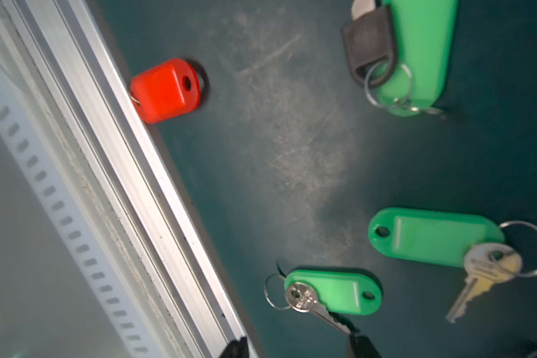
Any idea how wide the small green-tagged key at (424, 236) is? In meters, please. Round it. Number only.
0.02
Q: distance between the small green-tagged key at (424, 236) and the red tag at (166, 88)? In meters, please. Round it. Number only.
0.13
Depth of the red tag at (166, 88) from the viewer? In meters, please. Round it. Number only.
0.13
